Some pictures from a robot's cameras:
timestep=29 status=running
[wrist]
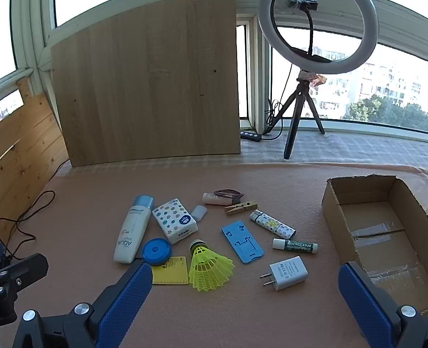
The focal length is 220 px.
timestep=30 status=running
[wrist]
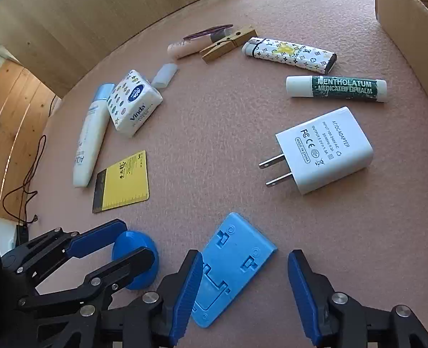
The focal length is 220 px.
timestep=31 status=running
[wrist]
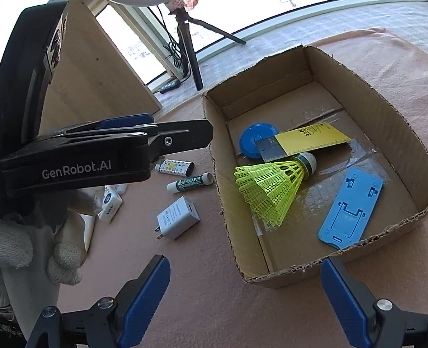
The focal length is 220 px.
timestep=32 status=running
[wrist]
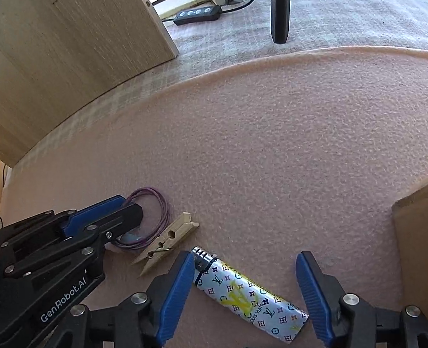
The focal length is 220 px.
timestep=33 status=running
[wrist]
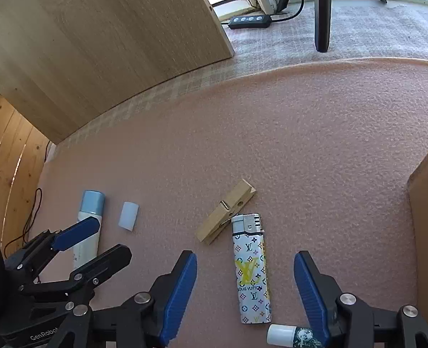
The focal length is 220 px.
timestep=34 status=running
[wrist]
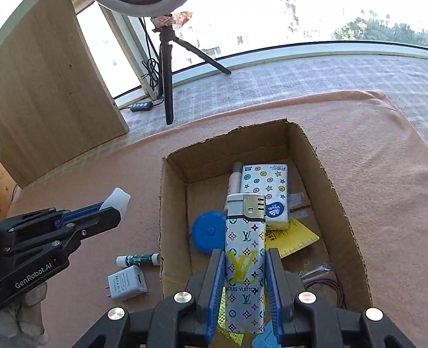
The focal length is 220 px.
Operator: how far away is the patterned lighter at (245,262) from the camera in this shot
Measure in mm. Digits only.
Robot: 109
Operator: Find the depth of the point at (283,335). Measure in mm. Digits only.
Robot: 56
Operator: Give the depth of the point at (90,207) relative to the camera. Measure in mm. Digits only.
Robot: 178
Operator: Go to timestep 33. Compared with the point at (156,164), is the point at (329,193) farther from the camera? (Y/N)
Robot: N
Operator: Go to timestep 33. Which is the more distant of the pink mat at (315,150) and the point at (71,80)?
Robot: point at (71,80)
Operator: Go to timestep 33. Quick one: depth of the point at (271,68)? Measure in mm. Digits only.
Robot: 224
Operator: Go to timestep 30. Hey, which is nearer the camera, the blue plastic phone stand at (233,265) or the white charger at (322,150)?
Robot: white charger
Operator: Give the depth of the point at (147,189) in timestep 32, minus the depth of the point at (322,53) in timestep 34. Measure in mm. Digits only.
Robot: -276
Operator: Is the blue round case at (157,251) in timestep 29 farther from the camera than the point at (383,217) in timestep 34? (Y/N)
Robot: Y
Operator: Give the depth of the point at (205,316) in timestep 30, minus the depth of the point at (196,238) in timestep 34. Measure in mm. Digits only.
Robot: -117
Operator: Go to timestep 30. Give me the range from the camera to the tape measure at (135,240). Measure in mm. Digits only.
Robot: 165
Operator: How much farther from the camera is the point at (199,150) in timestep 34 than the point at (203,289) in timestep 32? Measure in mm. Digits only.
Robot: 156
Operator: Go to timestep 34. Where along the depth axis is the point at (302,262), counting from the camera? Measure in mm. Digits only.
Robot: 205
